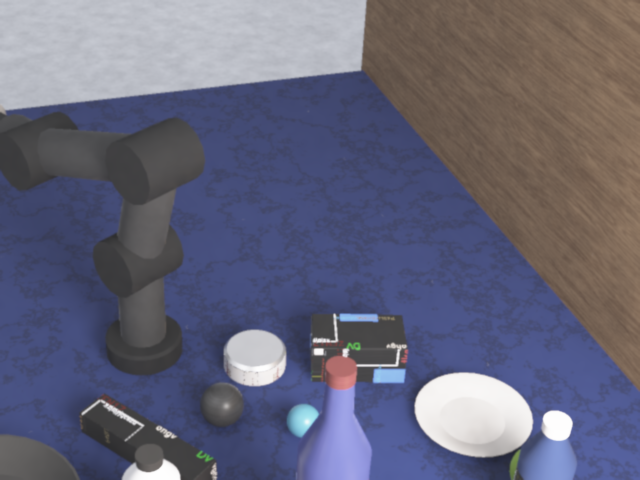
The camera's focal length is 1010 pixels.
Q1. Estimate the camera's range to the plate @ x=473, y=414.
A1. around 1.34 m

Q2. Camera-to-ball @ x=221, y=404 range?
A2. around 1.27 m

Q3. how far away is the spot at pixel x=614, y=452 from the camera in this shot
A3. around 1.30 m

